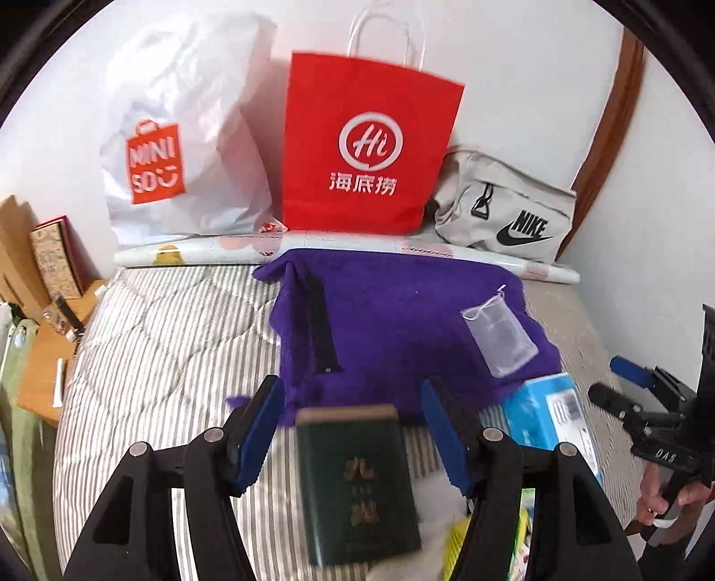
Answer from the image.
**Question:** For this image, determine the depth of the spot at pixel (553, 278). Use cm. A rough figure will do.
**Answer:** 46cm.

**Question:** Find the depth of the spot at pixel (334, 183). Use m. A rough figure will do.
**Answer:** 0.36m.

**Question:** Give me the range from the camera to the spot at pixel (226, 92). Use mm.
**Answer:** 207mm.

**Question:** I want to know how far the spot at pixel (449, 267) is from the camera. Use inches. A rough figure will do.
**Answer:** 15in.

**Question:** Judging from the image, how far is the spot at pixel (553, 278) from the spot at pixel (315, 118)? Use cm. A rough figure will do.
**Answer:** 53cm.

